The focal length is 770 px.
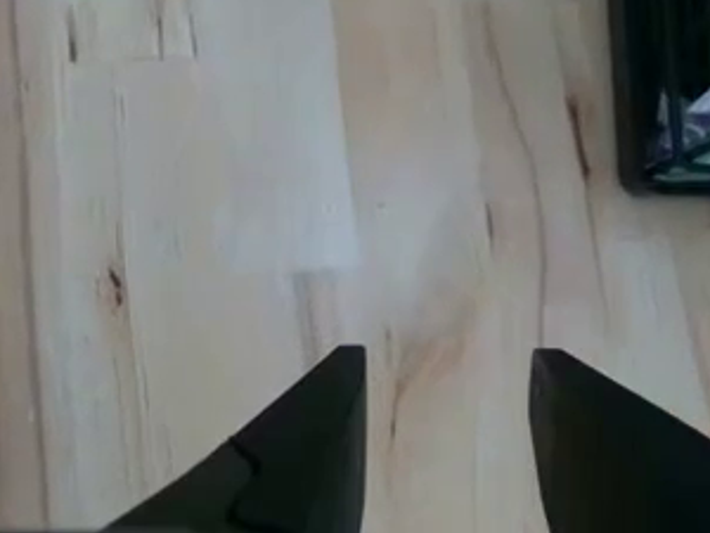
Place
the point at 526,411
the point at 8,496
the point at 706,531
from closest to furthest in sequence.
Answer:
the point at 706,531
the point at 8,496
the point at 526,411

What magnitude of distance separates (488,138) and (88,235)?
130 mm

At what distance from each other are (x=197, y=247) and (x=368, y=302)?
0.180 feet

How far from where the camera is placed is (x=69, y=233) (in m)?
0.229

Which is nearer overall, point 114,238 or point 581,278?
point 114,238

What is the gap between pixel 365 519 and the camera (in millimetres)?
233

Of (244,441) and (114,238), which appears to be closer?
(244,441)

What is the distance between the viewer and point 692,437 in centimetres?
7.6

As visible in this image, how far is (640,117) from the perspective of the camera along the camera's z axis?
0.821 ft

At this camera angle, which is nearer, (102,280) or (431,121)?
(102,280)

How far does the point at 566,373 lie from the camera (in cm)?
9.5

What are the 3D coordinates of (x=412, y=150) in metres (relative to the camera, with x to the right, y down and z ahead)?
(0.019, -0.038, 0.248)

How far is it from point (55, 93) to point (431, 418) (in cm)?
15.2

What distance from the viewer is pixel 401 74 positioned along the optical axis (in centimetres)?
25.1

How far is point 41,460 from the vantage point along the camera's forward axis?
0.221 m

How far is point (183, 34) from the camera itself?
24.1 cm

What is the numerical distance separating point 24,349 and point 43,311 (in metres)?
0.012

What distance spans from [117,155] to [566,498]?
18.5 cm

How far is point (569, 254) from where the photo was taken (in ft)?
0.827

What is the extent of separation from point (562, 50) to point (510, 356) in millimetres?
106

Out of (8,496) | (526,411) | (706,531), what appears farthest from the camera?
(526,411)

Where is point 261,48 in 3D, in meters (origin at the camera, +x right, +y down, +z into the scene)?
(-0.030, -0.070, 0.244)

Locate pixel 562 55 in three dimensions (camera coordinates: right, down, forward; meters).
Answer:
(0.071, -0.073, 0.260)
